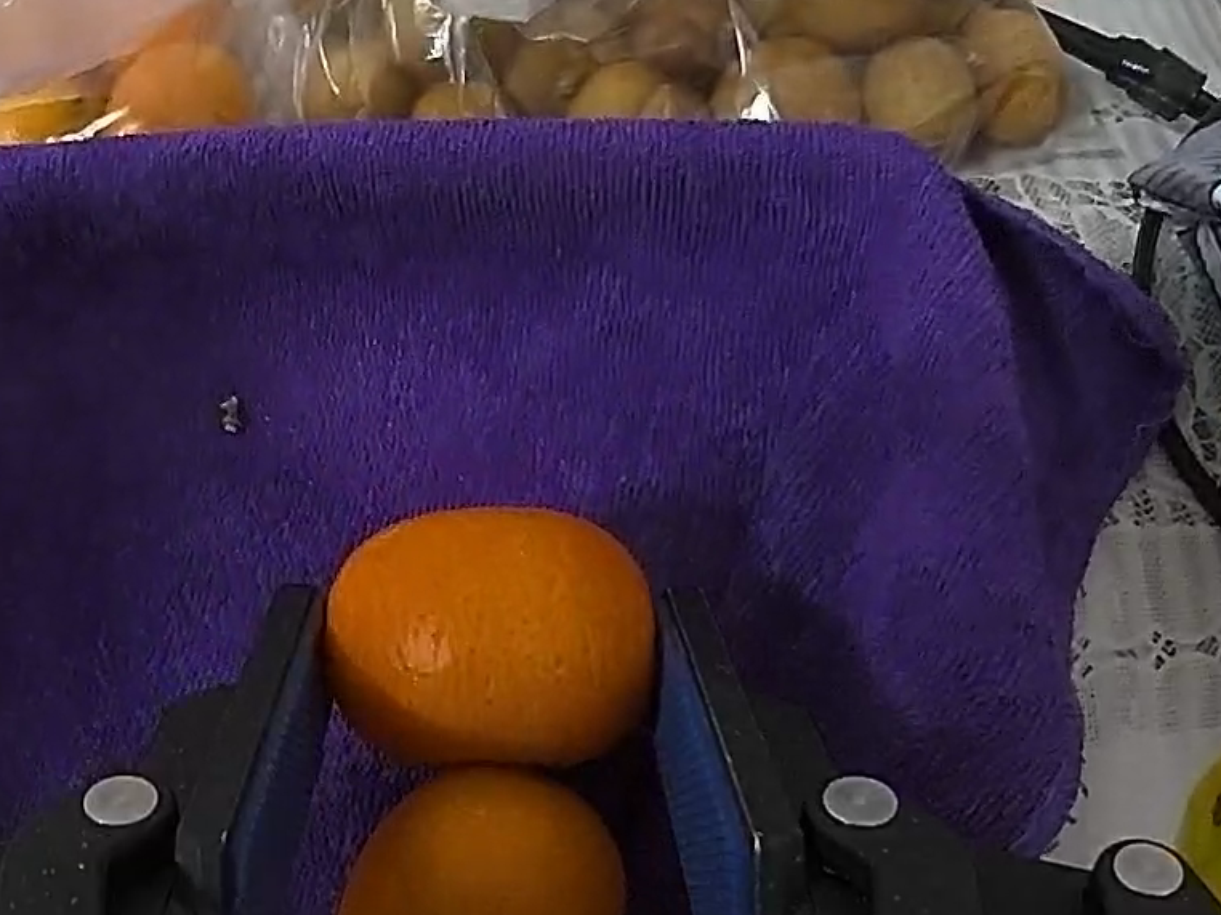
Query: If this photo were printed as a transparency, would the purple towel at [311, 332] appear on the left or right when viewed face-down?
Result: Right
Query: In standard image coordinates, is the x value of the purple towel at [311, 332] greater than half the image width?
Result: No
